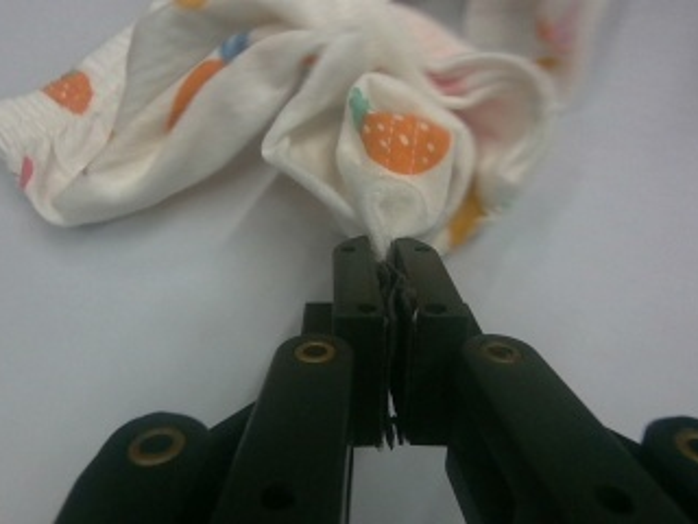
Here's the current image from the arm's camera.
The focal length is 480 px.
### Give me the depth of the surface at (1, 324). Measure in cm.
14.3 cm.

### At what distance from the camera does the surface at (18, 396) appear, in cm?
13.1 cm.

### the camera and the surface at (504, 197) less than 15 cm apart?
Yes.

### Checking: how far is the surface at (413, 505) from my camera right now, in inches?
4.3 in.

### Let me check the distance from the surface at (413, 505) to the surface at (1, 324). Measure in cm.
13.2 cm.

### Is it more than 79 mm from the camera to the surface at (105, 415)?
Yes.

